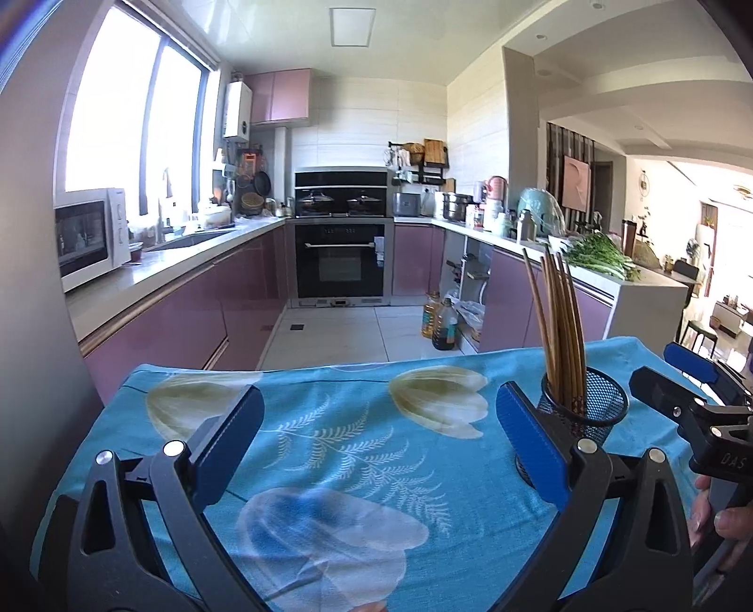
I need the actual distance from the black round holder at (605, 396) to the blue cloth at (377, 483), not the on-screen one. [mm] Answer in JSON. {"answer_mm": 226}
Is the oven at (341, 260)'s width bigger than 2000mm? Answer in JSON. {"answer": false}
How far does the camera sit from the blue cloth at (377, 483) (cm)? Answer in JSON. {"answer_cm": 22.0}
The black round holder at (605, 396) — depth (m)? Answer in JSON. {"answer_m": 0.200}
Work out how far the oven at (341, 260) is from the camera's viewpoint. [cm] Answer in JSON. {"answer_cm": 239.3}
